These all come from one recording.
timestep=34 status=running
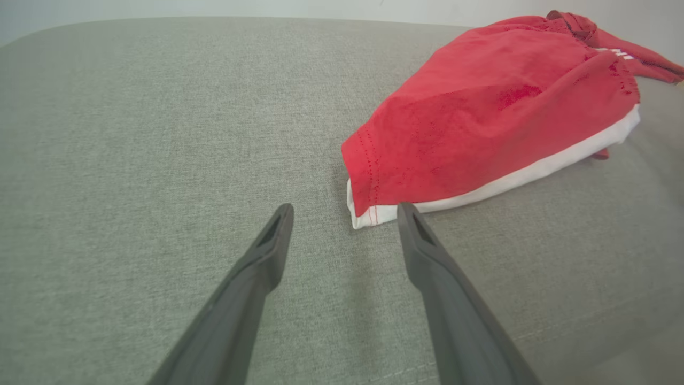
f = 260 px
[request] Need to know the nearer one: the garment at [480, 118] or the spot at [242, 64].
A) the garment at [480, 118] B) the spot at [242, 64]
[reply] A
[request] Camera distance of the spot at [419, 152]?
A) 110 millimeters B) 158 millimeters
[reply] B
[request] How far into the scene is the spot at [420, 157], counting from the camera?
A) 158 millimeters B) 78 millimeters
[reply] A
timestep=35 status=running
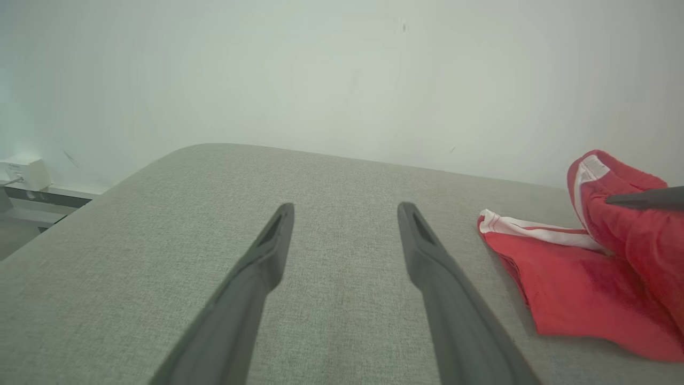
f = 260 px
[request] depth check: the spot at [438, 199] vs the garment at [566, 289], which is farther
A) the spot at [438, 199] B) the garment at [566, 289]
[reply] A
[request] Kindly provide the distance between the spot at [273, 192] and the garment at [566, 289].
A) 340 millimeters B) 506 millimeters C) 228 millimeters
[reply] A
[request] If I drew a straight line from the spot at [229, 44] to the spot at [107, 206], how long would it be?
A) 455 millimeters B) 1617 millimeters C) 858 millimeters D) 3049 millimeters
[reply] A
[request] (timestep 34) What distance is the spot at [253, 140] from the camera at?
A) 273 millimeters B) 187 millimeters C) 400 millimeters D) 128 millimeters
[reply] B
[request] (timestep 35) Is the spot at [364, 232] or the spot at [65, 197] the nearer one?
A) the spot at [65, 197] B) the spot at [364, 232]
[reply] B
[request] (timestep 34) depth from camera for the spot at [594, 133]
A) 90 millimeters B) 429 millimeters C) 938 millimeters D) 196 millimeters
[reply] D
